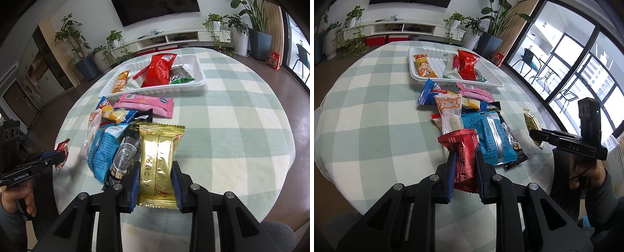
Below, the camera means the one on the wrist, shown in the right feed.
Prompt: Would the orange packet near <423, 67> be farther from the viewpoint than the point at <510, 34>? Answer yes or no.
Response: no

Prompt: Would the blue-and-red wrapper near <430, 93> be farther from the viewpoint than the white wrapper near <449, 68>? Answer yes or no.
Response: no

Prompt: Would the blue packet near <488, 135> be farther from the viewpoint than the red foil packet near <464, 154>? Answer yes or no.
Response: yes

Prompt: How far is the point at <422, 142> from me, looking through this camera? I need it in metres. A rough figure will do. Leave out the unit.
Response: 0.18

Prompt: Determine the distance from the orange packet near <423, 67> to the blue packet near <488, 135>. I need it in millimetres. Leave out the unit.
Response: 239

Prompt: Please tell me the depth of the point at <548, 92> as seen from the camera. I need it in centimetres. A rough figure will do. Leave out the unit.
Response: 277

